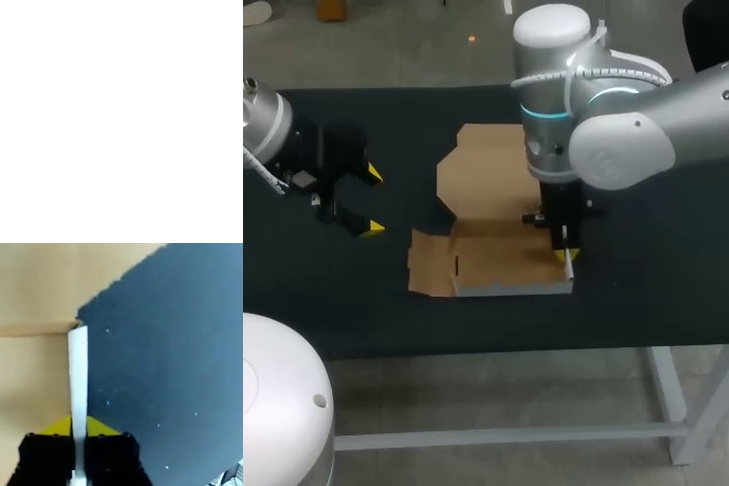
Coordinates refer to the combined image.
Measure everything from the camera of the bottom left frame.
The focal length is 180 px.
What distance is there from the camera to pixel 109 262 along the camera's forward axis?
9.9cm

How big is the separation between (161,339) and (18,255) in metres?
0.106

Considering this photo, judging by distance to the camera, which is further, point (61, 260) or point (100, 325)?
point (100, 325)

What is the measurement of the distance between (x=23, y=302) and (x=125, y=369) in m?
0.074

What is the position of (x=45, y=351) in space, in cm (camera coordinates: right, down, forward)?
(-4.3, -0.7, 9.3)

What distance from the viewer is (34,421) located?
0.100m

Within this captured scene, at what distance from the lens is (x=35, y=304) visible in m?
0.081

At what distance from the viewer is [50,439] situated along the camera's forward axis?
2.69 inches

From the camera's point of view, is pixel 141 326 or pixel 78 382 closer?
pixel 78 382

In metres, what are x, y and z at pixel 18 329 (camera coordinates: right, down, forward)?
(-0.055, -0.019, 0.082)

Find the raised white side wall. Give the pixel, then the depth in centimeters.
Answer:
(78, 386), 7.4 centimeters

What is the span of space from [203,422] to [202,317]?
0.321ft

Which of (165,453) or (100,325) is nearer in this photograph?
(100,325)

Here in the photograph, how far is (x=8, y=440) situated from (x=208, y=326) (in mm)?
179

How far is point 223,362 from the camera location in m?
0.153

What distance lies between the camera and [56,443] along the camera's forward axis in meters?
0.067

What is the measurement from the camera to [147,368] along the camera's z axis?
0.121 metres

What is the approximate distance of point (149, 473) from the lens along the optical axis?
0.475ft
